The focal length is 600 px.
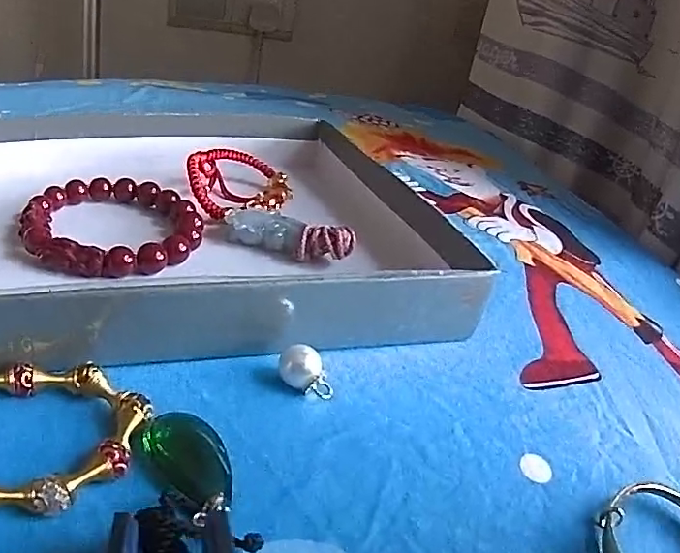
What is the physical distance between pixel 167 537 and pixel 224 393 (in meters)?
0.067

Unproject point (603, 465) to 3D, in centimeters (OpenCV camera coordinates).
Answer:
(10.0, 6.2, 19.6)

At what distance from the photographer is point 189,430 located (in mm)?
133

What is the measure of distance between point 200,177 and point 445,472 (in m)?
0.166

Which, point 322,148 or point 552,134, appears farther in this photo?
point 552,134

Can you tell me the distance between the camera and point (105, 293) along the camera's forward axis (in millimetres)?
157

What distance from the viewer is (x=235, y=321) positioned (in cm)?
18.3

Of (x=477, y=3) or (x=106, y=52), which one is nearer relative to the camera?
(x=106, y=52)

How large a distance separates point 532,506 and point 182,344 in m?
0.121

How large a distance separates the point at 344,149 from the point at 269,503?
223 millimetres

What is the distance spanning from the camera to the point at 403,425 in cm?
18.6

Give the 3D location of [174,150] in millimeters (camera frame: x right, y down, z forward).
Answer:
(-86, -70, 311)

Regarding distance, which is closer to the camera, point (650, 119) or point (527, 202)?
point (527, 202)

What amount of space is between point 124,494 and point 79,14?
0.718m

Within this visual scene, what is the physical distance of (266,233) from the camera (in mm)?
250

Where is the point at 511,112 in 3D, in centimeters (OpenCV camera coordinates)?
(19.3, -17.9, 61.9)

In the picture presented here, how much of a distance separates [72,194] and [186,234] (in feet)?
0.219

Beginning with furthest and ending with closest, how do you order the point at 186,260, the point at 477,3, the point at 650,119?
1. the point at 477,3
2. the point at 650,119
3. the point at 186,260

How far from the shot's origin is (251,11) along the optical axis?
0.783 meters

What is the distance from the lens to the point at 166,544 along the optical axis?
4.40 inches

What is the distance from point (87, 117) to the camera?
0.289 meters

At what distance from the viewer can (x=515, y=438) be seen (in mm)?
195

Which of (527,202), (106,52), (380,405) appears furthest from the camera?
(106,52)
